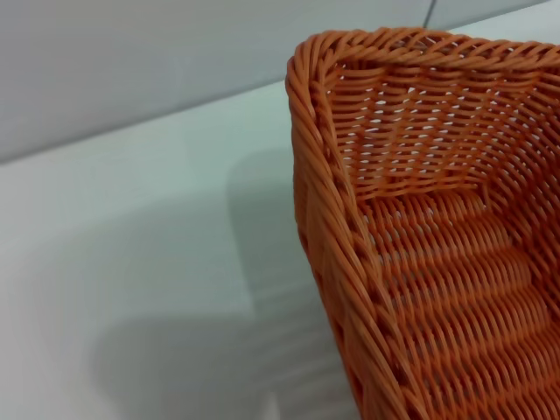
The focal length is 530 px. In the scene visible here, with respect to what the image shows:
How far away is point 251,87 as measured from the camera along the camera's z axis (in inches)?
18.86

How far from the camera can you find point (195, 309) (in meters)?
0.367

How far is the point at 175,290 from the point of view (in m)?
0.374

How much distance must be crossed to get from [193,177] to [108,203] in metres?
0.068

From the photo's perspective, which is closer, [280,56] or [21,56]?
[21,56]

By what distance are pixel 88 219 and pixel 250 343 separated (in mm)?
155

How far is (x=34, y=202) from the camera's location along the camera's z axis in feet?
1.337

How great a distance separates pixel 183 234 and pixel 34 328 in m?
0.117

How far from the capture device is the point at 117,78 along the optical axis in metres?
0.408

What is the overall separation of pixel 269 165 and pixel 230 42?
10.2cm

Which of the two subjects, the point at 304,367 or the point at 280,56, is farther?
the point at 280,56

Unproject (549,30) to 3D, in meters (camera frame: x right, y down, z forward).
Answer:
(0.280, -0.185, 0.546)

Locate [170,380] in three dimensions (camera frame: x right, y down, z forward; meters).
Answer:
(-0.066, 0.107, 0.342)

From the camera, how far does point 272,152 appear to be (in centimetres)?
44.4

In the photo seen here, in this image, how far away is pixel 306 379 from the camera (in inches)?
13.60

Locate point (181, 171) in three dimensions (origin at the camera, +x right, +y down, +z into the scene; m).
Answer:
(-0.075, -0.033, 0.430)

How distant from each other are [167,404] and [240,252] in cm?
11.5

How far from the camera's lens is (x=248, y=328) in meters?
0.362

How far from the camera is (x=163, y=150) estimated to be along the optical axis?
44.1 centimetres

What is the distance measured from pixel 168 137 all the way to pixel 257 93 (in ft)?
0.303
